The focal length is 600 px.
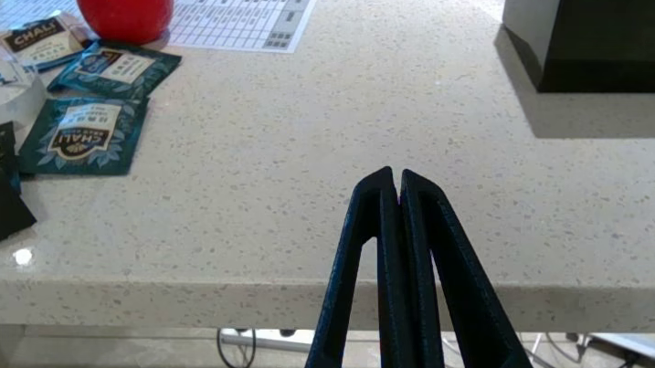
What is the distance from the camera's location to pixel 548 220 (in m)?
0.35

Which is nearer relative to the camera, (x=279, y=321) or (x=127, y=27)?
(x=279, y=321)

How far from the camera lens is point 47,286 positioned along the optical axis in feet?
1.06

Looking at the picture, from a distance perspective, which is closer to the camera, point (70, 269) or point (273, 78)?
point (70, 269)

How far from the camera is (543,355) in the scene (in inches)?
49.60

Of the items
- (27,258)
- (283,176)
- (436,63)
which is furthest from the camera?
(436,63)

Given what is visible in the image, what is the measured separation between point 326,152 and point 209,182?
8.1 centimetres

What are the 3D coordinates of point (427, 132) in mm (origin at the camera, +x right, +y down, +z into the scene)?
(71, -35, 423)

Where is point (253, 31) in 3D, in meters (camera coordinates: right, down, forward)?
(-0.067, -0.138, 0.558)

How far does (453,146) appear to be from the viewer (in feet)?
1.35

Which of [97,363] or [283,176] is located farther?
[97,363]

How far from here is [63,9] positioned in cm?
60.2

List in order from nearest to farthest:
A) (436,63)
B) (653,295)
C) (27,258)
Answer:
(653,295) < (27,258) < (436,63)

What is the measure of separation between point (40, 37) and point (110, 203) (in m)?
0.24

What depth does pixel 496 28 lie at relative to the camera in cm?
55.9

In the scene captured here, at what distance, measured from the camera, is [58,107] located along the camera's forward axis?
1.443ft

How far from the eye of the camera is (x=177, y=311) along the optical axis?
329mm

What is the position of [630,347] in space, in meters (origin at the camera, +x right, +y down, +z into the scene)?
(0.666, 0.360, 1.260)

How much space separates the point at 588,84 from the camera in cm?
45.7

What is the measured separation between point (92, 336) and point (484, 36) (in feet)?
3.77

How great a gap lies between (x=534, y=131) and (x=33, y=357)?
4.119 feet

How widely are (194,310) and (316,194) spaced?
0.10 meters
